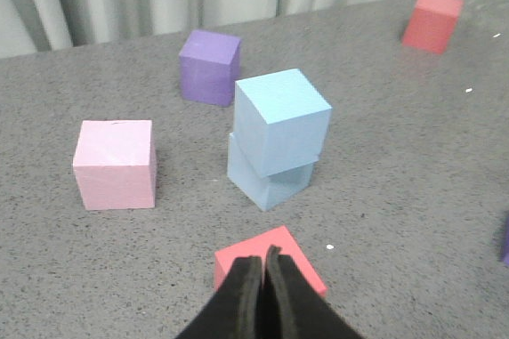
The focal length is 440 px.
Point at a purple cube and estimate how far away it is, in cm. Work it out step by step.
Position in the image: (209, 56)
Edge pixels: (202, 101), (214, 33)
Apparent size = sqrt((214 - 202)**2 + (101 - 33)**2) = 69 px
Physical size ~ 8.2 cm
Depth = focal length * physical size / apparent size = 440 * 8.2 / 69 = 52.3 cm
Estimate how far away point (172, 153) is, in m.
0.47
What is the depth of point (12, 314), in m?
0.34
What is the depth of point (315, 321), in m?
0.08
